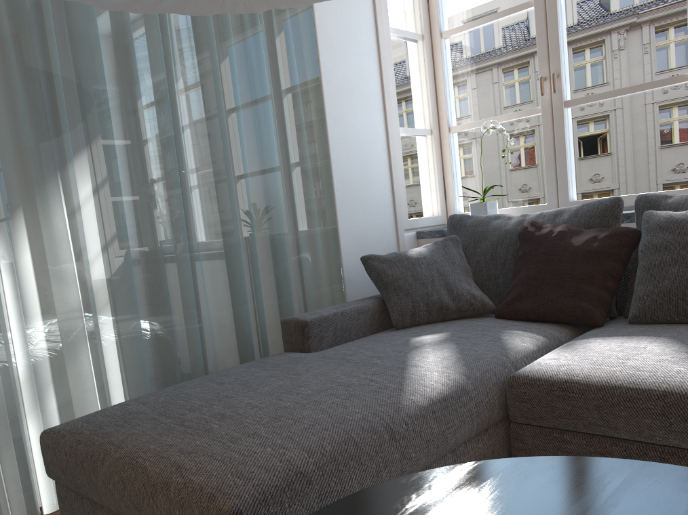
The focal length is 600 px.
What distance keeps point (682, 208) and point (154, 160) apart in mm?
1957

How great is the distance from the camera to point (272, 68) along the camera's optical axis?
8.86 ft

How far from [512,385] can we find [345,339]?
845 millimetres

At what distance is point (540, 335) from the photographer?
214cm

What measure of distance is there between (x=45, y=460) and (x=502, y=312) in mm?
1713

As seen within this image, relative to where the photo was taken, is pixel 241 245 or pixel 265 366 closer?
pixel 265 366

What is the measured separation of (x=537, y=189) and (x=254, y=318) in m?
62.5

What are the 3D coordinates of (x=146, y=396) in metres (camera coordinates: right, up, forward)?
(-0.63, -0.44, 1.87)

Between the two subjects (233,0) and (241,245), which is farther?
(241,245)

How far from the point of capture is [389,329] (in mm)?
2572

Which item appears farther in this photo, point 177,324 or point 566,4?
point 566,4

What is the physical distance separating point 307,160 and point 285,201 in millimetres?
243

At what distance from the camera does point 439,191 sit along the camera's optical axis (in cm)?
359

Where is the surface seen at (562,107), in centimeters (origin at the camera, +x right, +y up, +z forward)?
(111, 76, 309)

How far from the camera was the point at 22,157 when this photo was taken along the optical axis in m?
1.93

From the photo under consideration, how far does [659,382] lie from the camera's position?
151cm

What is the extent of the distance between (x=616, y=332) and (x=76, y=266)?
6.01ft

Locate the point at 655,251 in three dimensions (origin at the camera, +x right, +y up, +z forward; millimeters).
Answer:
(1091, 22, 2109)

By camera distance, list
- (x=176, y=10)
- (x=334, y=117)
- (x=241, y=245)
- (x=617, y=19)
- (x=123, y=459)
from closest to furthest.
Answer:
(x=123, y=459)
(x=176, y=10)
(x=241, y=245)
(x=334, y=117)
(x=617, y=19)

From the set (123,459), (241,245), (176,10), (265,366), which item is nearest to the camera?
(123,459)

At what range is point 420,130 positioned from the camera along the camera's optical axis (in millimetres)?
3497

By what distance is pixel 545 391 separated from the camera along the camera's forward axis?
167 cm

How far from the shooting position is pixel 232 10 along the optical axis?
156 cm
